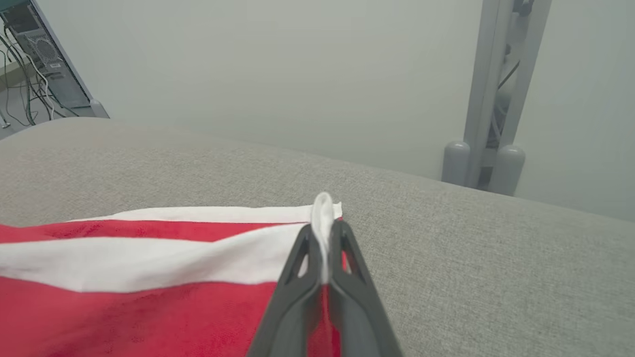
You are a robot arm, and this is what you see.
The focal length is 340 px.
> Which one is more distant from the lens: the surface at column 602, row 9 or the surface at column 454, row 30?
the surface at column 454, row 30
> Which one is more distant from the lens: the surface at column 553, row 252 or the surface at column 471, row 324?
the surface at column 553, row 252
> Depth to the surface at column 314, row 73, please. Roughly is fine. Spell it out.
fifty-eight centimetres
> Give me the range from the camera to the surface at column 263, row 33. Roughly is fine. Spell it out.
fifty-nine centimetres
